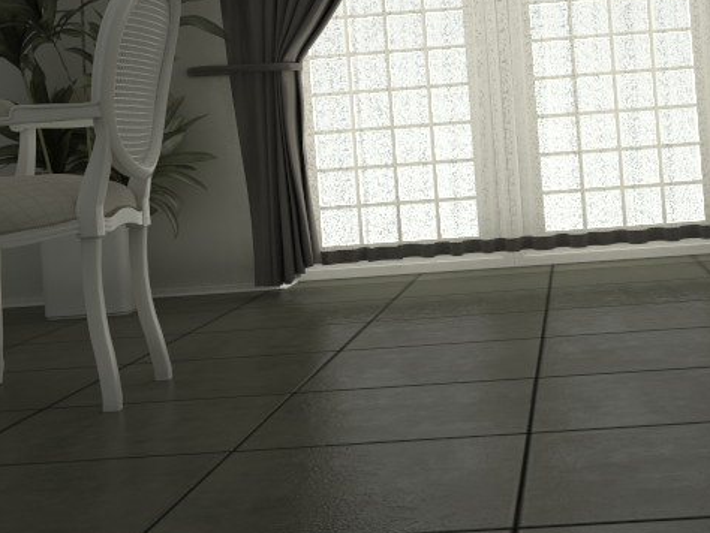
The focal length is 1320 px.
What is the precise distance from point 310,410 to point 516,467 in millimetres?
783

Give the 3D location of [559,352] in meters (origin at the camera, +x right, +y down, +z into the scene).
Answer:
(0.54, 0.23, 3.50)

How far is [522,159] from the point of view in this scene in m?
5.54

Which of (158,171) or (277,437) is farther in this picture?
(158,171)

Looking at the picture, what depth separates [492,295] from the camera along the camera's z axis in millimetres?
4875

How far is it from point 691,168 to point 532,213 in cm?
69

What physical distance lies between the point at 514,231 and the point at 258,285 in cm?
108

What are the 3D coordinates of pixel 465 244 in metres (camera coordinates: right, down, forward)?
(0.46, -0.09, 5.60)

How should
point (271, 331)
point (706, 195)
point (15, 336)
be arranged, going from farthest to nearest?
1. point (706, 195)
2. point (15, 336)
3. point (271, 331)

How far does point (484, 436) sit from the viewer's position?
261 cm

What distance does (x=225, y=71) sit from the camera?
553 cm

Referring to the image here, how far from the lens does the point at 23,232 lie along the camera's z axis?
3201mm

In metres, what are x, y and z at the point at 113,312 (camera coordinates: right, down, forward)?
(-0.92, 0.17, 5.28)

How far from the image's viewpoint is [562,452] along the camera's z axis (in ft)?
7.94

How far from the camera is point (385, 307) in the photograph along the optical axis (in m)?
4.79

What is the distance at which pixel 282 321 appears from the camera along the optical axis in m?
4.67

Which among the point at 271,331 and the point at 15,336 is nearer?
the point at 271,331

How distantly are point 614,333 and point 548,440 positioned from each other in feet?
4.20

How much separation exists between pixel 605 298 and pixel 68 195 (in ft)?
6.56

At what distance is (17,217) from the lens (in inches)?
126

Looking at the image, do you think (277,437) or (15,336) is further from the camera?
(15,336)

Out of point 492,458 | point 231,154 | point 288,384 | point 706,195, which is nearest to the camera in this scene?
point 492,458

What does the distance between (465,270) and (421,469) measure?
138 inches
